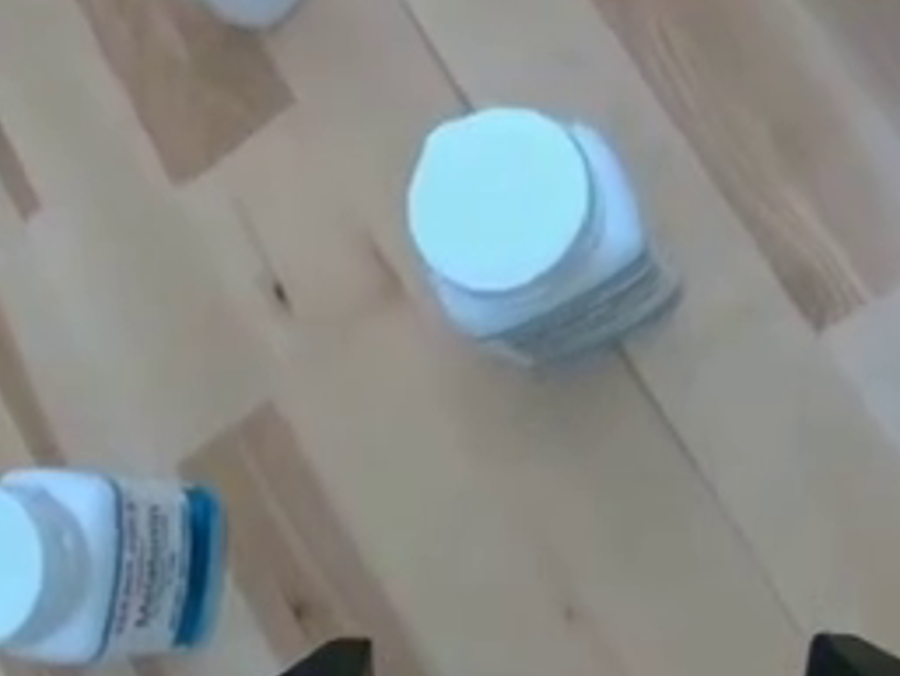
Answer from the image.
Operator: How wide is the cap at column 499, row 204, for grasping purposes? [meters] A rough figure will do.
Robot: Approximately 0.04 m
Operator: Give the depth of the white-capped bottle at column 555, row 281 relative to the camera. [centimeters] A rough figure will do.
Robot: Approximately 24 cm
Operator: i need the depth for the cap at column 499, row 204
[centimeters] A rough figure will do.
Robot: Approximately 23 cm
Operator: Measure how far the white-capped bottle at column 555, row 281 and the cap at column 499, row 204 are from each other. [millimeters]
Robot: Approximately 20 mm
